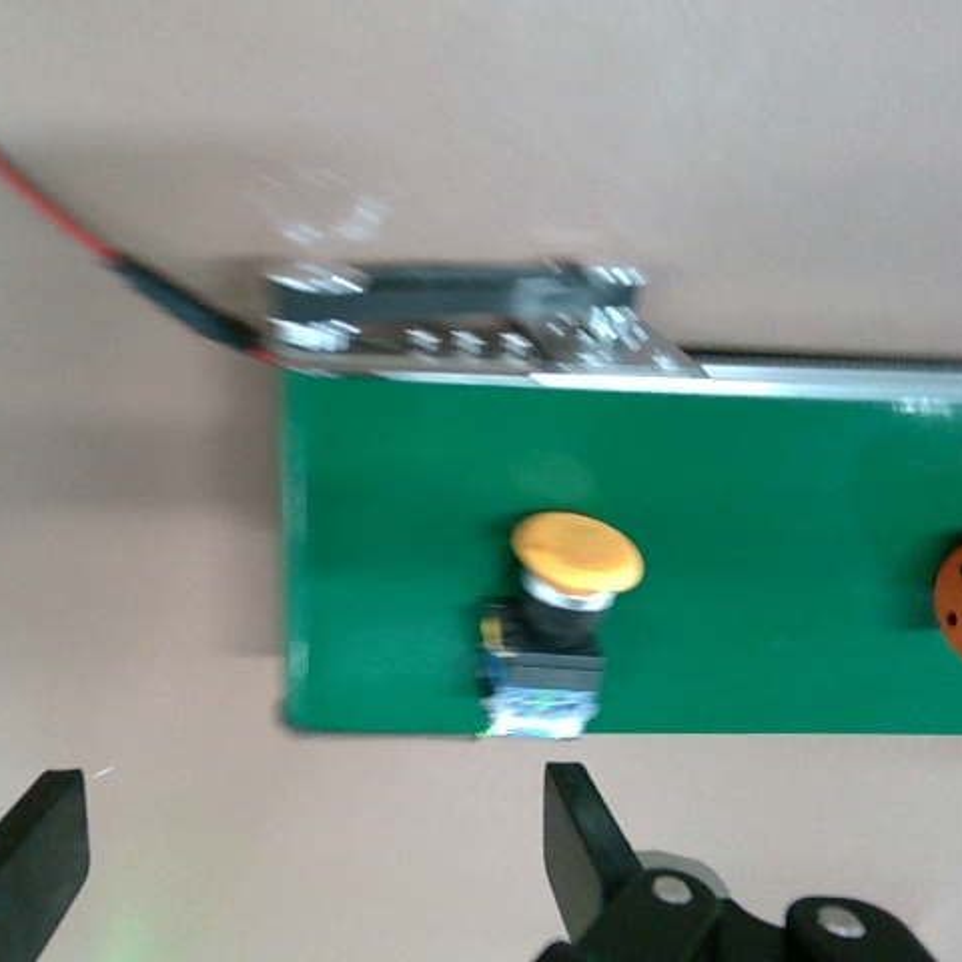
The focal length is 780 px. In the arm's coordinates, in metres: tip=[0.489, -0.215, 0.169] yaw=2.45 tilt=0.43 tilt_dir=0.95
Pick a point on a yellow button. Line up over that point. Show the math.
Yellow button: at (574, 552)
Where the gripper would land: (325, 510)
Gap right in the image ≈ 0.081 m
Gap up in the image ≈ -0.010 m
Image right, in the arm's axes = (cos(yaw), sin(yaw)) = (cos(2.45), sin(2.45)) = (-0.770, 0.638)
Image up, in the arm's axes = (-sin(yaw), cos(yaw)) = (-0.638, -0.770)
Move = gap right · image right + gap up · image up = 0.081 · (-0.770, 0.638) + (-0.010) · (-0.638, -0.770) = (-0.056, 0.059) m
Target = tip + move = (0.489, -0.215) + (-0.056, 0.059) = (0.433, -0.156) m
Distance to move = √((-0.056)² + 0.059²) = 0.081 m
Lined up already (within 0.02 m)? 0.081 ≥ 0.02, so no
